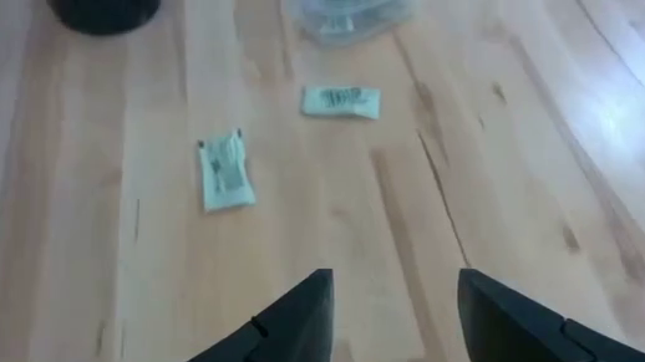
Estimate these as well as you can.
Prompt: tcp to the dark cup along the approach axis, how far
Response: 27.0 cm.

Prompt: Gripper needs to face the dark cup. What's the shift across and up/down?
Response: 23.6 cm to the left, 9.5 cm up.

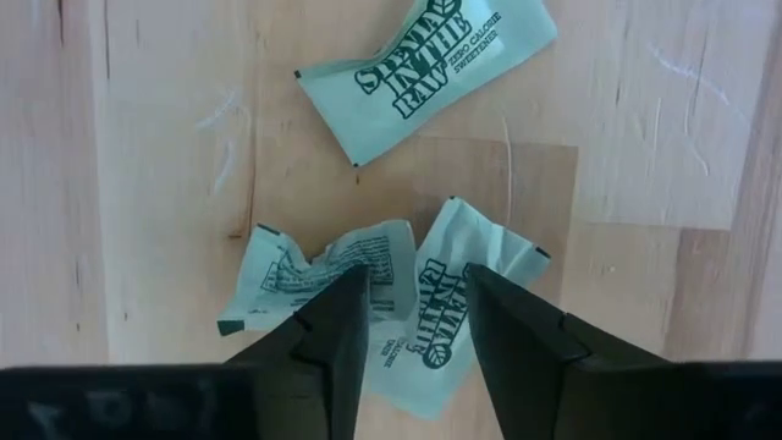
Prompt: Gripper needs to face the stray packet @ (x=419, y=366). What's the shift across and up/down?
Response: 0.2 cm to the left, 1.9 cm down.

